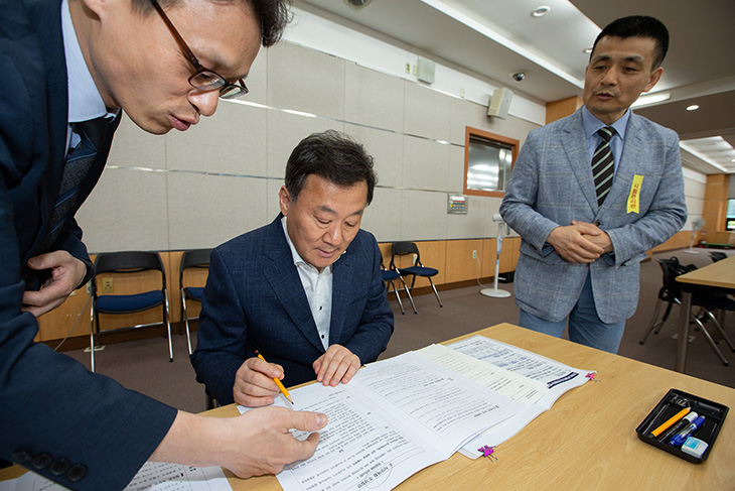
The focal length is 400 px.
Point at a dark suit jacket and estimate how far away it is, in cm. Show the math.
Position in the image: (284, 312)
Opposite edges: (199, 326), (385, 289)
Span in pixels = √((385 - 199)² + (326 - 289)²) = 190 px
Actual span ≈ 47.3 cm
Distance = focal length · actual span / span in pixels = 400 · 47.3 / 190 = 99.6 cm
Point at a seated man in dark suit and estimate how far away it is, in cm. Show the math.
Position in the image: (298, 284)
Opposite edges: (246, 405), (358, 145)
Span in pixels = √((358 - 246)² + (405 - 145)²) = 283 px
Actual span ≈ 70.6 cm
Distance = focal length · actual span / span in pixels = 400 · 70.6 / 283 = 99.8 cm
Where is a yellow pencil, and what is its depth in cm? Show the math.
Position in the image: (278, 382)
Opposite edges: (256, 351), (292, 403)
Span in pixels = √((292 - 256)² + (403 - 351)²) = 63 px
Actual span ≈ 11.8 cm
Distance = focal length · actual span / span in pixels = 400 · 11.8 / 63 = 74.9 cm
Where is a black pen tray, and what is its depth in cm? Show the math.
Position in the image: (673, 409)
Opposite edges: (638, 424), (724, 419)
Span in pixels = √((724 - 638)² + (424 - 419)²) = 86 px
Actual span ≈ 15.5 cm
Distance = focal length · actual span / span in pixels = 400 · 15.5 / 86 = 72.1 cm
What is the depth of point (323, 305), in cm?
110.0
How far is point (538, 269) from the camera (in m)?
1.236
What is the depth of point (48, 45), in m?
0.487
